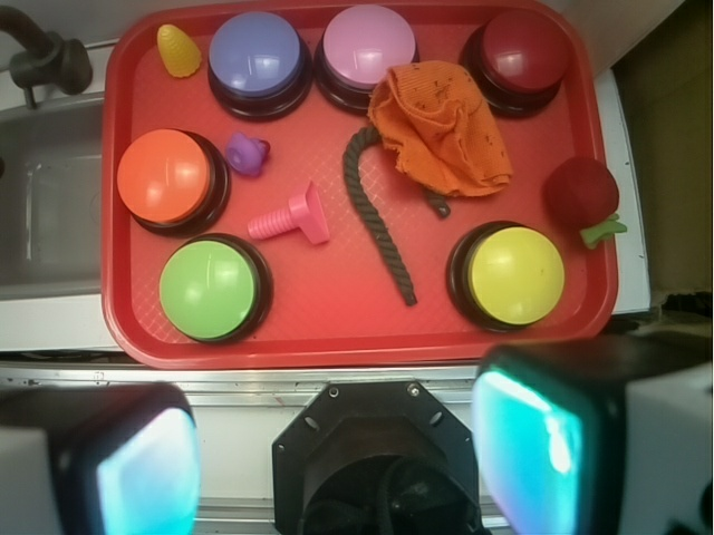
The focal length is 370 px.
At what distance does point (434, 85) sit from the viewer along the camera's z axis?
0.27m

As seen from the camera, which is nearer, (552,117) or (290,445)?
(290,445)

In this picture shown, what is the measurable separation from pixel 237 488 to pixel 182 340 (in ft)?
0.41

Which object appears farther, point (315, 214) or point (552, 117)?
point (552, 117)

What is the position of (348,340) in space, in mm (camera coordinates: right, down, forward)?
(7, 53, 288)

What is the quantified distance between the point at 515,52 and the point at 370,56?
114mm

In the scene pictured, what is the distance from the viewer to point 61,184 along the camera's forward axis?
11.88 inches

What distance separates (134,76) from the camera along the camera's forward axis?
0.997 ft

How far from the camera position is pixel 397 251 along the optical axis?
0.942ft

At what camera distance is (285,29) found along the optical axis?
27.6 centimetres

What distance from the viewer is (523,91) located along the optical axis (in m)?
0.28

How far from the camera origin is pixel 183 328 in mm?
261

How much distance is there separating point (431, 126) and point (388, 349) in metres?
0.17

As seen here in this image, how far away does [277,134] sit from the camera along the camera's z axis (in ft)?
0.99

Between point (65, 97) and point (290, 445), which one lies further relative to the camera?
point (65, 97)

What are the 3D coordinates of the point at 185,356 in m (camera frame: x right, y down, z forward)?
(-0.118, 0.064, 0.279)

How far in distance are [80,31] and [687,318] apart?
0.60 metres

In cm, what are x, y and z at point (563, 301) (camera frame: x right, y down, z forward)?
(18.5, 2.4, 29.5)

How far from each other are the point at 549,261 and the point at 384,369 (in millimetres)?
145

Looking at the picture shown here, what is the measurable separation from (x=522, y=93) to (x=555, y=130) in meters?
0.05

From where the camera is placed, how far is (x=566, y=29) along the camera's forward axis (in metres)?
0.30
